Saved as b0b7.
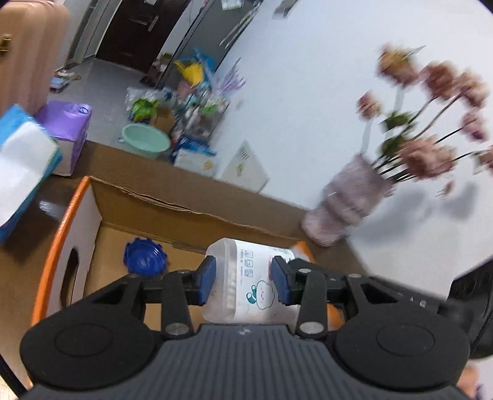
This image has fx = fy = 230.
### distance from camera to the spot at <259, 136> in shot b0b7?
It's about 1348 millimetres away.

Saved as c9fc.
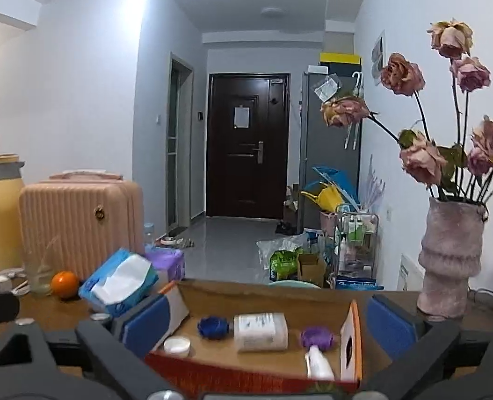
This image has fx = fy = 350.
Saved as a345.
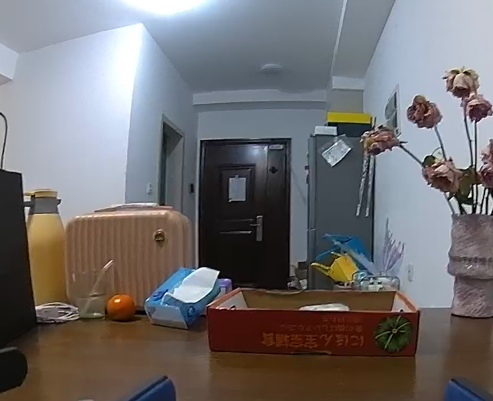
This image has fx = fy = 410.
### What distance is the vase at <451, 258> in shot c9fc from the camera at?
About 571 millimetres.

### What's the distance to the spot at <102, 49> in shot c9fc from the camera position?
Depth: 2819 millimetres.

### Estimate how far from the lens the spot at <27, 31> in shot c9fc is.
Close to 2927 millimetres.

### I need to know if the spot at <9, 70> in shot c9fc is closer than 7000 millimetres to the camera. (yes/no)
yes

